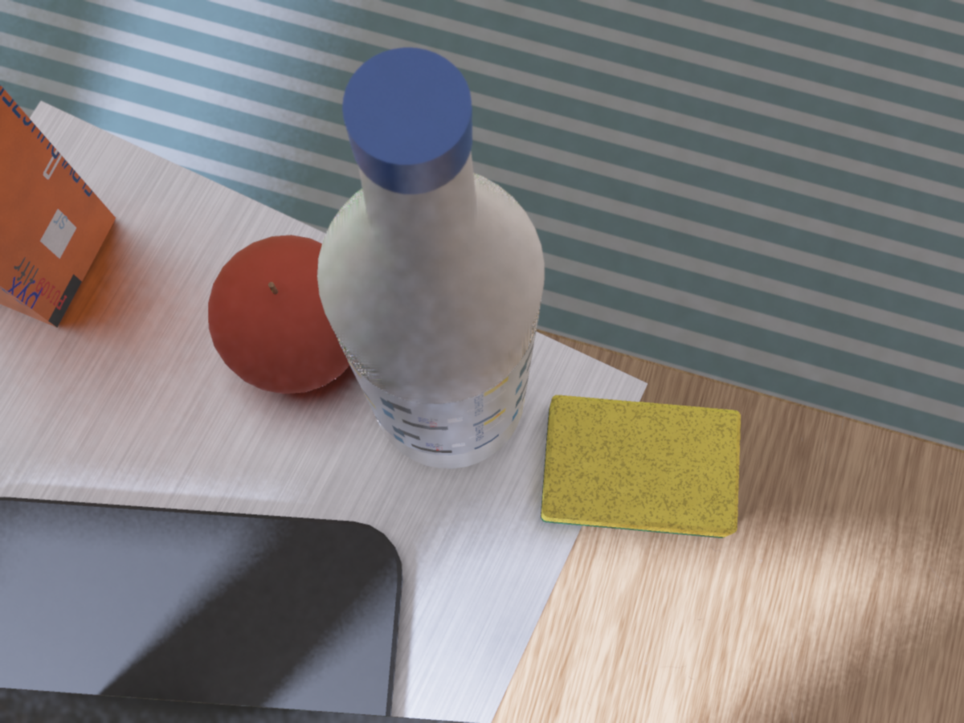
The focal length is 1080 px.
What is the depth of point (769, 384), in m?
1.476
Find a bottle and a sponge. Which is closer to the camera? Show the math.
Bottle: at (430, 267), depth: about 31.1 cm
Sponge: at (642, 467), depth: about 50.8 cm
Compare the depths: 31.1 < 50.8
Closer: bottle
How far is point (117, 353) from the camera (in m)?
0.549
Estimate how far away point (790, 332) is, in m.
1.495
